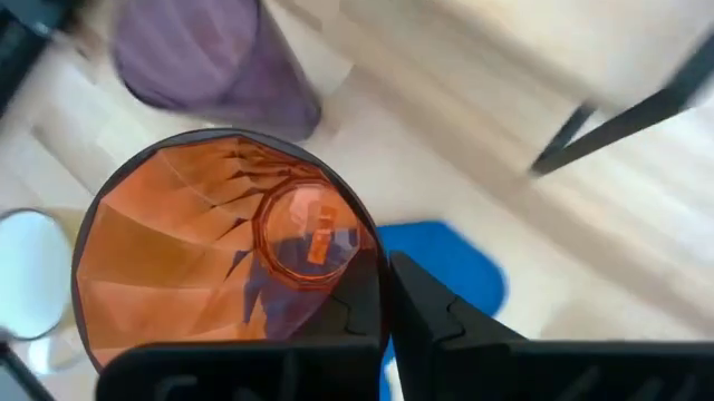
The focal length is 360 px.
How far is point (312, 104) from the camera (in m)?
0.316
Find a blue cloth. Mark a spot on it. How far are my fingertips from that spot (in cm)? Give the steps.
Where the fingertips would meet: pixel (388, 263), depth ~ 10.9 cm
Blue cloth: pixel (462, 267), depth ~ 30.1 cm
Forward = object depth - fingertip depth = 30.1 - 10.9 = 19.2 cm
Right of the fingertips ~ 8.1 cm
Down from the fingertips ~ 3.7 cm
Straight-line distance = sqrt(forward**2 + right**2 + down**2) = sqrt(19.2**2 + 8.1**2 + 3.7**2) = 21.2 cm
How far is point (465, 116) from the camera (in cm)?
30.9
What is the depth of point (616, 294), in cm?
28.1
